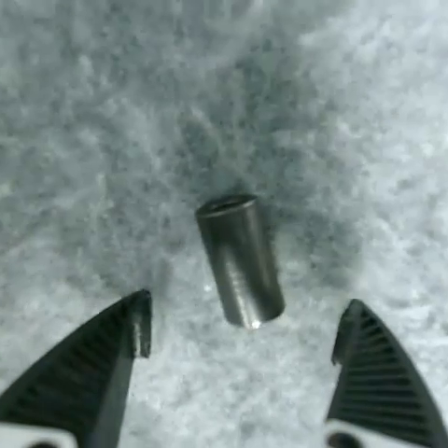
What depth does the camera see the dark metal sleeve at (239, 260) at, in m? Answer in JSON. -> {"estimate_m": 0.112}
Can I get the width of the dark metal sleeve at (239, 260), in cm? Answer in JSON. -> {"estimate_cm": 1.8}
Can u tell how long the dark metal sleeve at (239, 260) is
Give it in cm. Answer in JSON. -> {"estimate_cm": 3.7}
